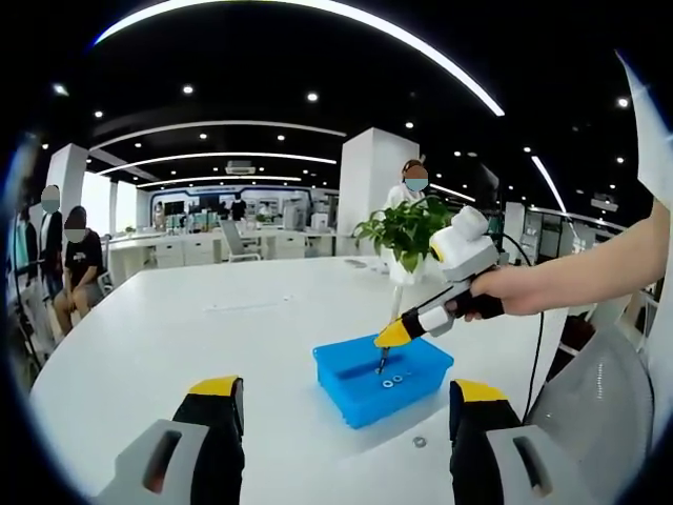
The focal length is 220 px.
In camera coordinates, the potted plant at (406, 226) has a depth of 70.8 cm.
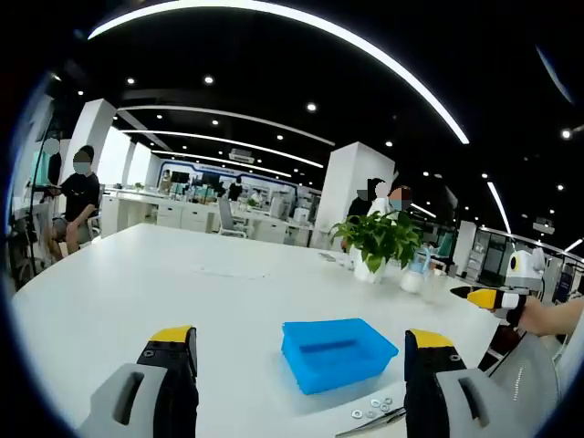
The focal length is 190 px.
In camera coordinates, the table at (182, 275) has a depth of 45.9 cm.
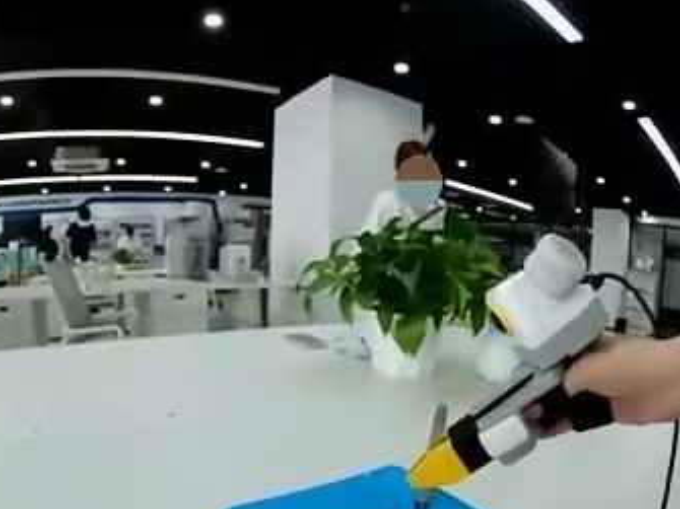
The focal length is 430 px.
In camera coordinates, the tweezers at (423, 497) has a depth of 27.8 cm.
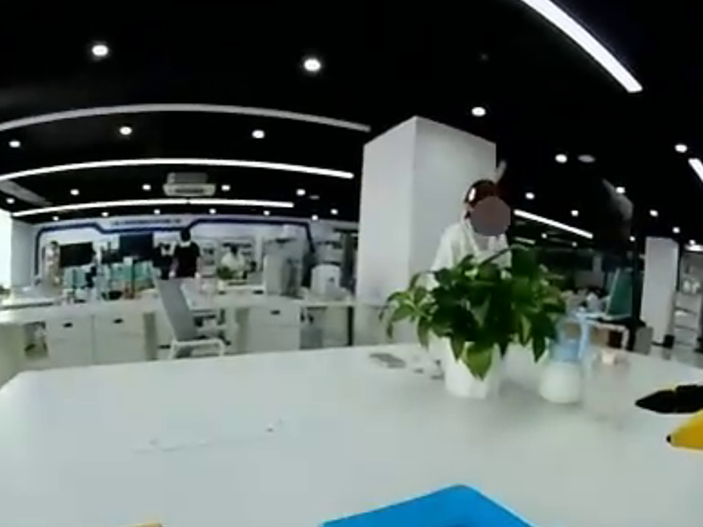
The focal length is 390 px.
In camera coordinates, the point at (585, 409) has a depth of 67.4 cm.
